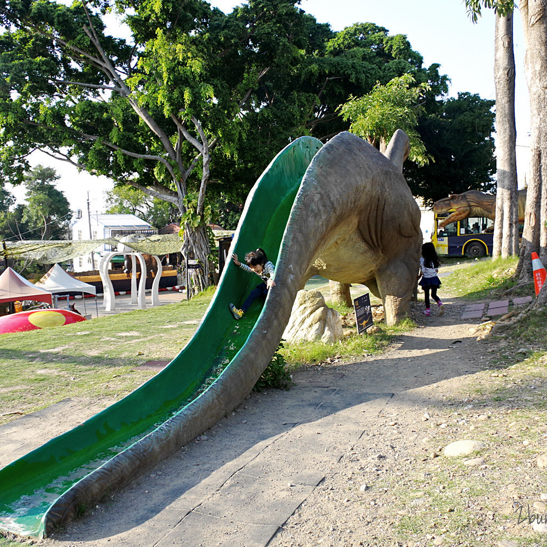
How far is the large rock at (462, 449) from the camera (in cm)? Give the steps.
Opposite edges: (443, 450), (485, 446)
True size ~ 31.6 cm
Size in the image = sqrt((485 - 443)**2 + (450 - 446)**2) = 42 px
Focal length ~ 510 px
Depth = focal length * true size / size in the image = 510 * 31.6 / 42 = 383.7 cm
